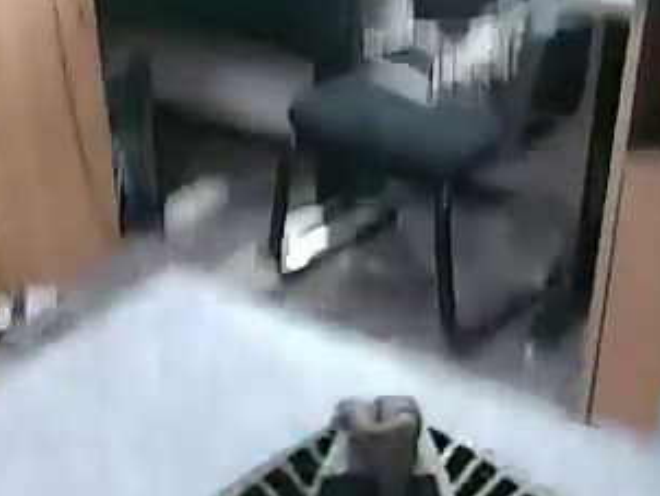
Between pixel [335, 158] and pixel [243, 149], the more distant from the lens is pixel [243, 149].
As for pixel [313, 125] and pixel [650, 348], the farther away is pixel [313, 125].
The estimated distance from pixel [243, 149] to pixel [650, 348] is 1.55 metres.
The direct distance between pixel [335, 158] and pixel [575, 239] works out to 0.56 metres.
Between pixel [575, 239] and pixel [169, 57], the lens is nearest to pixel [575, 239].
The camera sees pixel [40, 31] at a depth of 1.91 metres.
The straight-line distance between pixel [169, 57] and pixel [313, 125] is 0.74 metres.
